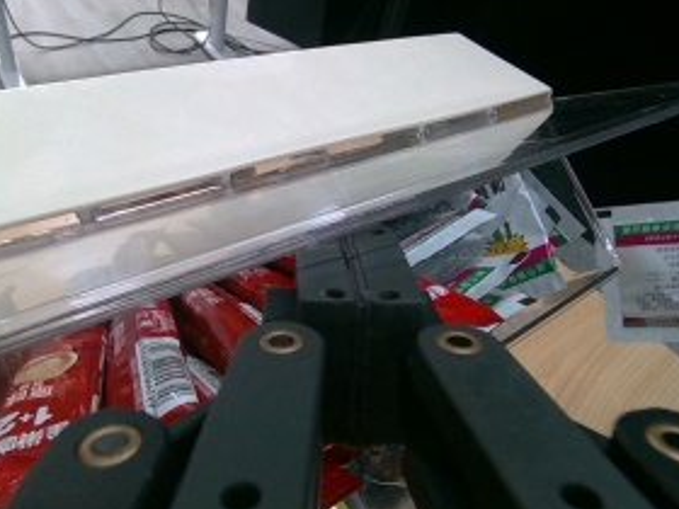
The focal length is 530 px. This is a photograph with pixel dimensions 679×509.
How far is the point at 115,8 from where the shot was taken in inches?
85.15

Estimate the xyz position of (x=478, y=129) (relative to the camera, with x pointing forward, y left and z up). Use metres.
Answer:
(0.238, -0.061, 0.055)

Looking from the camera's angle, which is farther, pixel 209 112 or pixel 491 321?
pixel 209 112

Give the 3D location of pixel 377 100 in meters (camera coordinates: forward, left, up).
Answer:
(0.218, -0.015, 0.063)

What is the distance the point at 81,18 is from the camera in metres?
2.046

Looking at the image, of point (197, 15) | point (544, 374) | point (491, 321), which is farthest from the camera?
point (197, 15)

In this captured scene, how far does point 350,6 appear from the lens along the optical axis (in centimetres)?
169.6

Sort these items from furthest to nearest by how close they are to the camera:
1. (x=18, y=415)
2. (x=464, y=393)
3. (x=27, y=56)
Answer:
(x=27, y=56) > (x=18, y=415) > (x=464, y=393)

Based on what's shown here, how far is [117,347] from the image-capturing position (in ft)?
0.468

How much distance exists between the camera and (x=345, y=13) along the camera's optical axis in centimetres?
172.5

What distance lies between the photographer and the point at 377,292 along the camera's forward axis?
3.57 inches

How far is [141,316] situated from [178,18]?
239.3 centimetres

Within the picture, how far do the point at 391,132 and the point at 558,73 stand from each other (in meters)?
1.268

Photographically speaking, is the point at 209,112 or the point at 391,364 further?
the point at 209,112

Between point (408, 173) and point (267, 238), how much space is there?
7.2 centimetres

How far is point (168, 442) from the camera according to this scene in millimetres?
60

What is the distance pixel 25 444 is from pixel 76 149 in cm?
8.8

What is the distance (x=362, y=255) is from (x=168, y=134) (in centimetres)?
9.5

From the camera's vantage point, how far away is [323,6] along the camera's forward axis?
5.844 ft

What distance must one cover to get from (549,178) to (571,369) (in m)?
0.289

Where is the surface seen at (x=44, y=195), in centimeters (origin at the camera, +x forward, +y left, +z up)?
(13.7, 8.0, 1.6)

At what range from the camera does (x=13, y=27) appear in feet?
6.173

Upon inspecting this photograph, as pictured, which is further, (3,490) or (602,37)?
(602,37)
